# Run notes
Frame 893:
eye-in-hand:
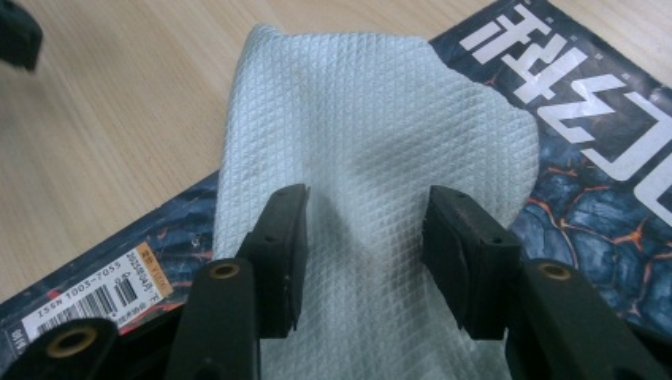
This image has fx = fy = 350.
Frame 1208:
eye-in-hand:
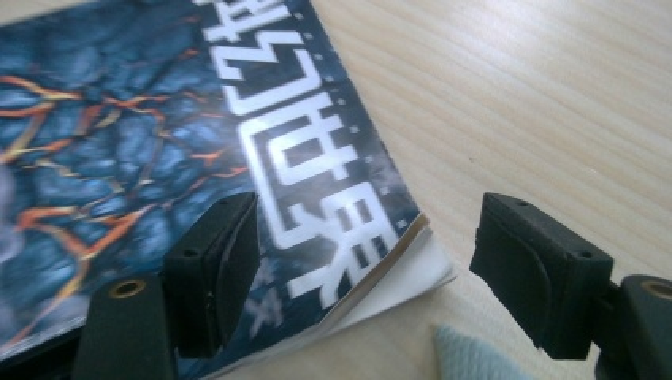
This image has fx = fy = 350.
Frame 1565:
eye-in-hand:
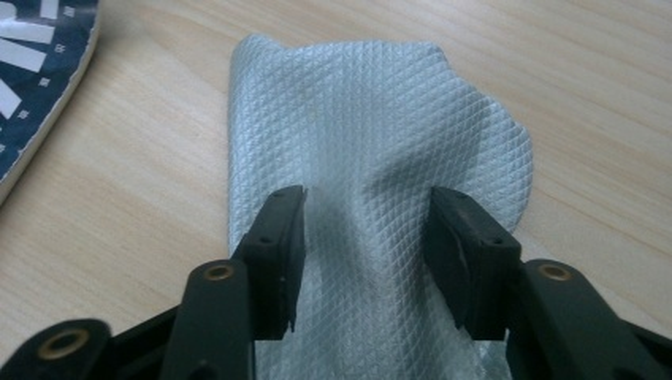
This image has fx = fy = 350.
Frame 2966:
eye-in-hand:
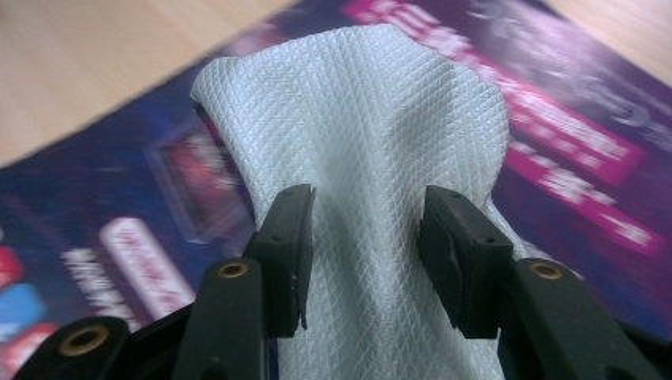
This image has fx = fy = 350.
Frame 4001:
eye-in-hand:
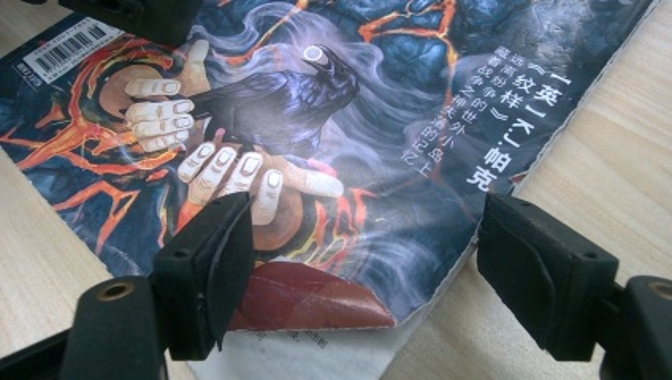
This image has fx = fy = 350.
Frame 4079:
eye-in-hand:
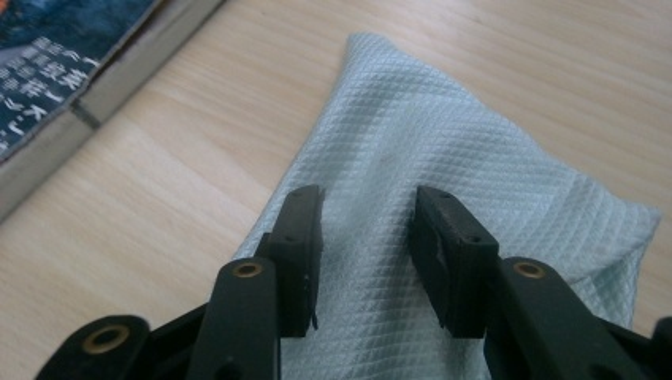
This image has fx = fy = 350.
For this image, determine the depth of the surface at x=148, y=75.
Its depth is about 135 mm.
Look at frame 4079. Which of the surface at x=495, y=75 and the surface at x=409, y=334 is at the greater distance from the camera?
It's the surface at x=495, y=75.
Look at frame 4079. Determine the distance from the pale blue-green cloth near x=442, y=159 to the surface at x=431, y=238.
Roughly 34 mm.
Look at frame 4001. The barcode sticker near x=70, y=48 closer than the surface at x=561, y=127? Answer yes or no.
No
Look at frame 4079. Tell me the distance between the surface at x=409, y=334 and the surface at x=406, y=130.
Around 65 mm, point to point.
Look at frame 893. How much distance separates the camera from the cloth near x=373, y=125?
I'd say 96 mm.
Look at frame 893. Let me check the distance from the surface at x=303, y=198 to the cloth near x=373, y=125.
Estimated: 29 mm.
